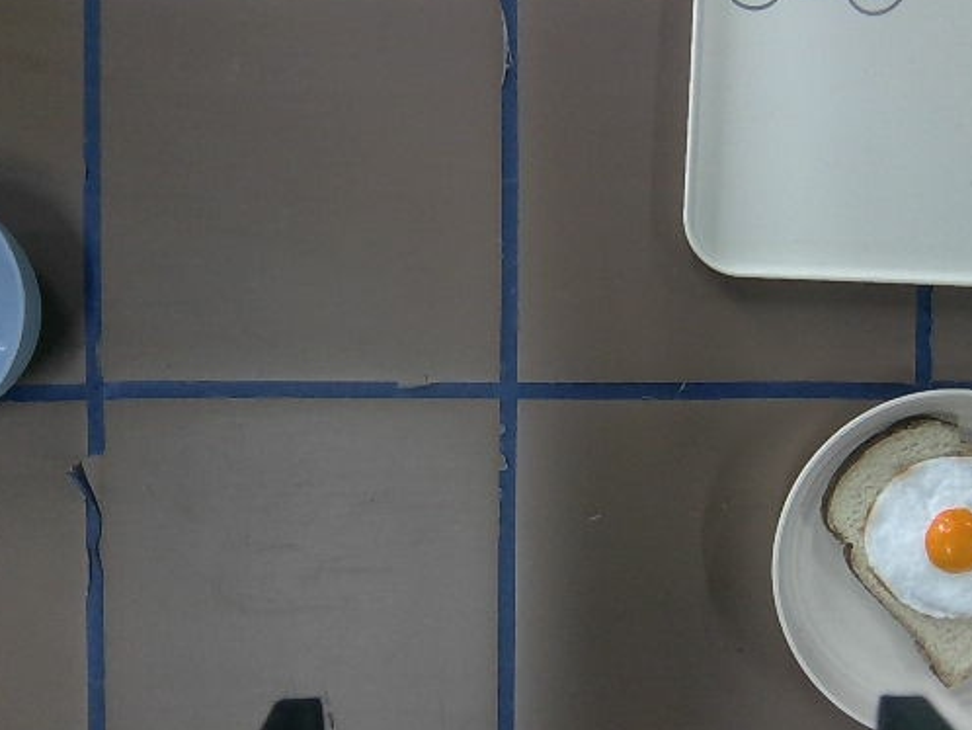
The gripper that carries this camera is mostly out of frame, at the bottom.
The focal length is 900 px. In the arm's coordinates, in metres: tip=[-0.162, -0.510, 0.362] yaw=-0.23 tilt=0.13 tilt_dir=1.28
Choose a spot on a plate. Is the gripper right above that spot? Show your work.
Plate: at (853, 650)
Spot straight below the gripper: (545, 504)
Offset right in the picture ≈ 0.176 m
Offset up in the picture ≈ -0.087 m
Picture right, in the arm's axes = (cos(yaw), sin(yaw)) = (cos(-0.23), sin(-0.23)) = (0.974, -0.228)
Picture up, in the arm's axes = (-sin(yaw), cos(yaw)) = (0.228, 0.974)
Move = offset right · picture right + offset up · picture up = 0.176 · (0.974, -0.228) + (-0.087) · (0.228, 0.974) = (0.152, -0.125) m
Target = tip + move = (-0.162, -0.510) + (0.152, -0.125) = (-0.010, -0.635) m
Length of the move = √(0.152² + (-0.125)²) = 0.197 m
Lined up (within 0.02 m)? 0.197 ≥ 0.02, so no
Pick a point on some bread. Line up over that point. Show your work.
Bread: at (953, 645)
Spot straight below the gripper: (545, 504)
Offset right in the picture ≈ 0.228 m
Offset up in the picture ≈ -0.082 m
Picture right, in the arm's axes = (cos(yaw), sin(yaw)) = (cos(-0.23), sin(-0.23)) = (0.974, -0.228)
Picture up, in the arm's axes = (-sin(yaw), cos(yaw)) = (0.228, 0.974)
Move = offset right · picture right + offset up · picture up = 0.228 · (0.974, -0.228) + (-0.082) · (0.228, 0.974) = (0.203, -0.132) m
Target = tip + move = (-0.162, -0.510) + (0.203, -0.132) = (0.041, -0.642) m
Length of the move = √(0.203² + (-0.132)²) = 0.242 m
Lined up to begin with (within 0.02 m)? 0.242 ≥ 0.02, so no
